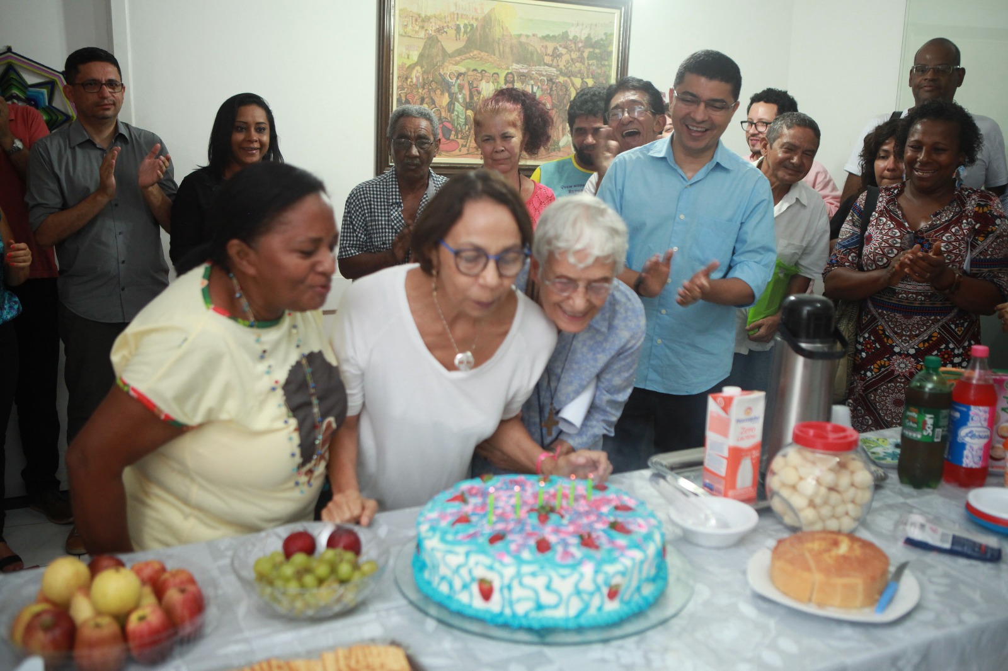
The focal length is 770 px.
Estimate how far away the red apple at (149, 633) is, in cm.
108.4
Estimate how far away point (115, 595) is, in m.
1.113
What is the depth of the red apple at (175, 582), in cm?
119.9
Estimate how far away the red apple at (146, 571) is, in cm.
122.2
